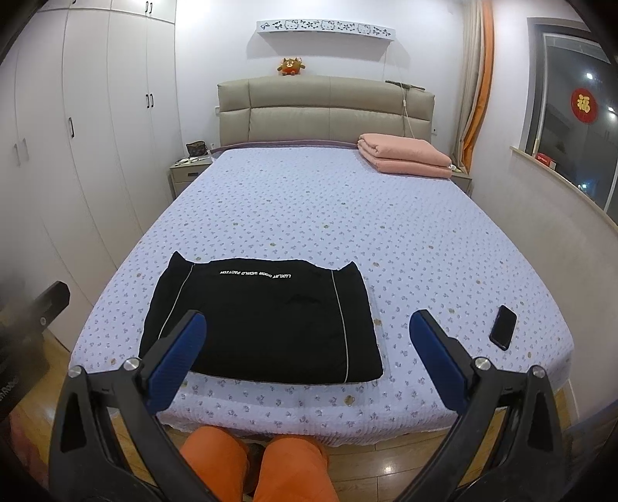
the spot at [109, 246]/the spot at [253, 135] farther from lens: spot at [253, 135]
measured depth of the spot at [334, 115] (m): 1.72
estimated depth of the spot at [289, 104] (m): 1.68
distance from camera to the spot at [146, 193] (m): 1.63
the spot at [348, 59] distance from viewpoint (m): 1.57
